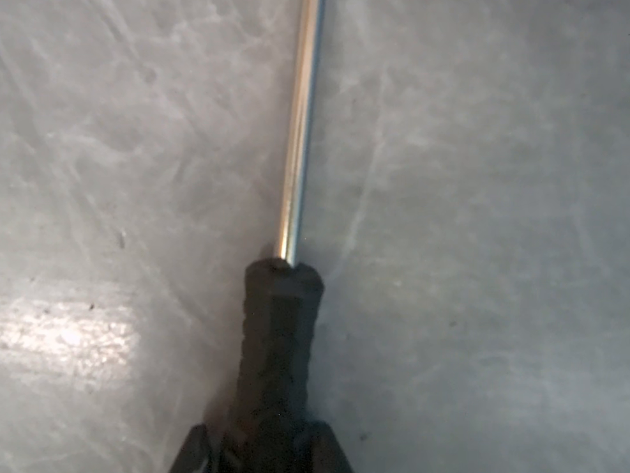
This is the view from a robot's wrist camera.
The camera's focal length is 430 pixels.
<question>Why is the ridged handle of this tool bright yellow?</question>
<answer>It's actually black.</answer>
<question>Find the distance between the surface at (x=465, y=47) and the surface at (x=363, y=417). Give it in m. Round it. Answer in a sentence.</question>
<answer>Going straight from the surface at (x=465, y=47) to the surface at (x=363, y=417) covers 0.08 meters.</answer>
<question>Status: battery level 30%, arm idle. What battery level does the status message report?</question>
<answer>The status message reports a battery level of 30%.</answer>
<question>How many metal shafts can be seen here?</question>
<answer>Just one.</answer>
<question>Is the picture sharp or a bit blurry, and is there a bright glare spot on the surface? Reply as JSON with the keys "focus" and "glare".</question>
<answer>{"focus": "a bit blurry", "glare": true}</answer>
<question>Report the depth value at the screwdriver at (x=274, y=346). Give it in m. Round it. Answer in a sentence.</question>
<answer>Looking through the camera, the screwdriver at (x=274, y=346) is about 0.08 meters away.</answer>
